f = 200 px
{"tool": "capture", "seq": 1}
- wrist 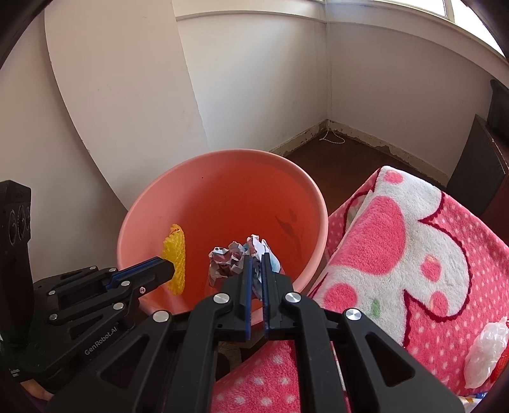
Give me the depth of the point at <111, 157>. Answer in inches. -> 12.8 inches
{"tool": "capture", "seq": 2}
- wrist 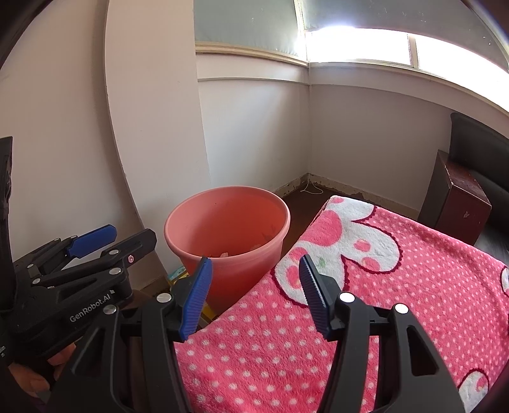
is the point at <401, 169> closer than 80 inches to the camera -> yes
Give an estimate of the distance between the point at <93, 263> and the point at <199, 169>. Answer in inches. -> 22.3 inches
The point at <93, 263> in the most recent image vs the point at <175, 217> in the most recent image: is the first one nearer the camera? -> yes
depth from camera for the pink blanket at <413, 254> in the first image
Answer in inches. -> 6.0 inches
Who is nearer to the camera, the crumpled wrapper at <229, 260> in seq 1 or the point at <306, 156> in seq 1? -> the crumpled wrapper at <229, 260> in seq 1
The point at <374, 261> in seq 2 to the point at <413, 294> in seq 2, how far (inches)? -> 3.6 inches
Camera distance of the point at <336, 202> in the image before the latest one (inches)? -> 33.9 inches
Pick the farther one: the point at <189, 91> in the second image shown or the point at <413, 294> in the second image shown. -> the point at <189, 91> in the second image shown
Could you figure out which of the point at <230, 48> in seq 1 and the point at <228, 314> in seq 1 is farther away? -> the point at <230, 48> in seq 1
